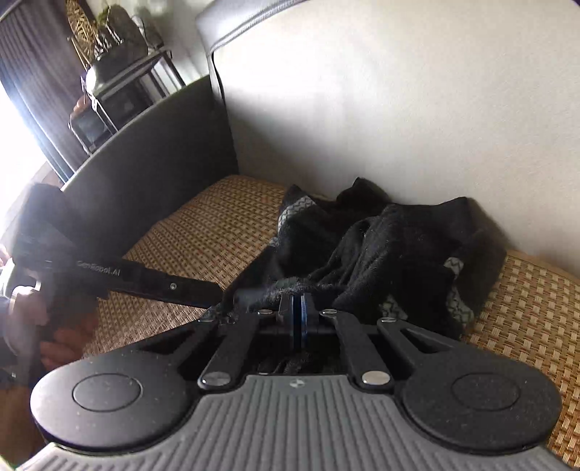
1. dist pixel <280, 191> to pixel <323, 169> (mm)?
About 115 mm apart.
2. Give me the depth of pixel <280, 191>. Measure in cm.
Close to 52.8 cm.
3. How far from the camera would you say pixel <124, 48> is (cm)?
It's 56.0 cm away.
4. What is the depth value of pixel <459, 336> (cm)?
Roughly 19.8 cm from the viewpoint.
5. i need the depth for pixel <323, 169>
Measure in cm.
Depth: 44.8 cm.
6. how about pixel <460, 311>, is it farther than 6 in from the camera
Yes
